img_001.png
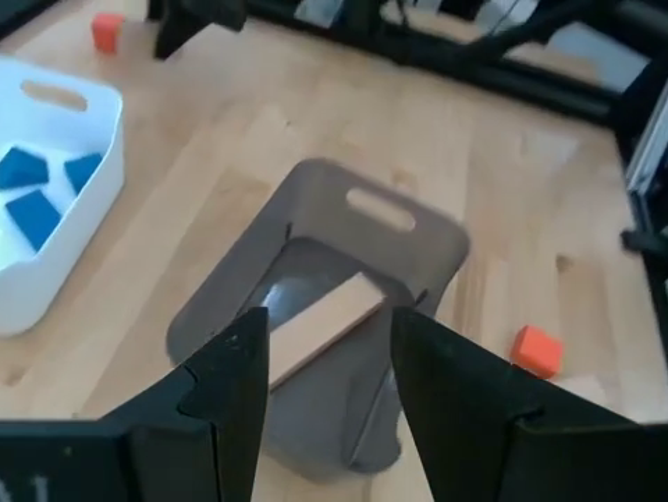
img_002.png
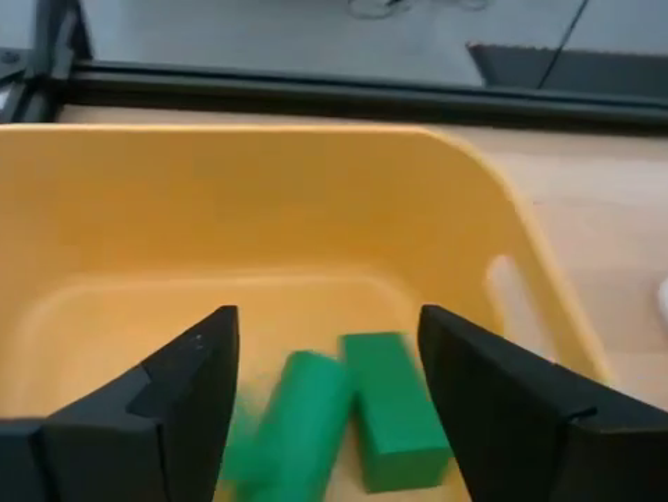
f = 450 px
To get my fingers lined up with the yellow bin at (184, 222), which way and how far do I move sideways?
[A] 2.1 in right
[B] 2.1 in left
B
